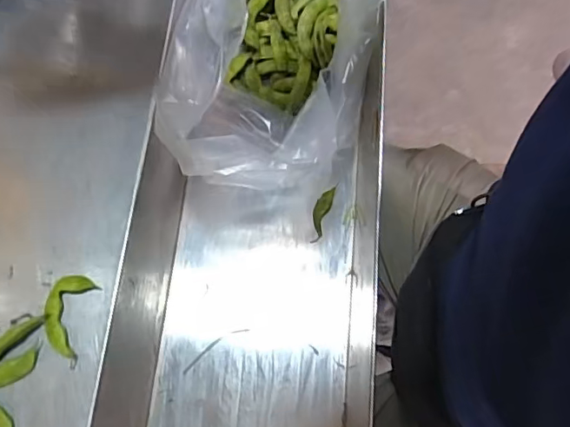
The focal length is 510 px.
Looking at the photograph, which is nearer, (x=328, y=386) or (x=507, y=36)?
(x=328, y=386)

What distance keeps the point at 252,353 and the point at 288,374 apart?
45 mm

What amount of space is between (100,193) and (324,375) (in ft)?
0.945

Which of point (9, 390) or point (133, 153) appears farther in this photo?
point (133, 153)

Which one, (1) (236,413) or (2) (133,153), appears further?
(1) (236,413)

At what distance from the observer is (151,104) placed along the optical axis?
46.4cm

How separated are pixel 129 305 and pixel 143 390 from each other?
0.089 meters

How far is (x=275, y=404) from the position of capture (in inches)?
20.96

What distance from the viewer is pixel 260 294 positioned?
22.60 inches

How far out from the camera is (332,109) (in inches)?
20.35

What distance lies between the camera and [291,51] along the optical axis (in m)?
0.638

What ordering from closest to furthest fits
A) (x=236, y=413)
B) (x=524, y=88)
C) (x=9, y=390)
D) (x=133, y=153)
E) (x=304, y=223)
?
1. (x=9, y=390)
2. (x=133, y=153)
3. (x=236, y=413)
4. (x=304, y=223)
5. (x=524, y=88)

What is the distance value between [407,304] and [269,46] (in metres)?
0.351

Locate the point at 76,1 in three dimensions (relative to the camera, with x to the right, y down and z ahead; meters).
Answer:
(-0.198, -0.203, 0.507)

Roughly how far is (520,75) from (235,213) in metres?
1.004

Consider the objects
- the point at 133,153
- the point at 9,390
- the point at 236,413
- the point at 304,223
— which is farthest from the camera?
the point at 304,223

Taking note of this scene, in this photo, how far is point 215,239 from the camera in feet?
1.932

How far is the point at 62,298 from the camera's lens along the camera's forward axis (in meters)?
0.416

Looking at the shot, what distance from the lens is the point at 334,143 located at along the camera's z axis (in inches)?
17.83

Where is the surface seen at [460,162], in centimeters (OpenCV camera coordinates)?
(23.1, -6.7, 66.0)

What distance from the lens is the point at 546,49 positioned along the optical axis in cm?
126.6

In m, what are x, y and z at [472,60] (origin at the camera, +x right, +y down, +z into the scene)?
(0.479, -0.393, 1.285)

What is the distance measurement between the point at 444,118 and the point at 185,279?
90.2 centimetres
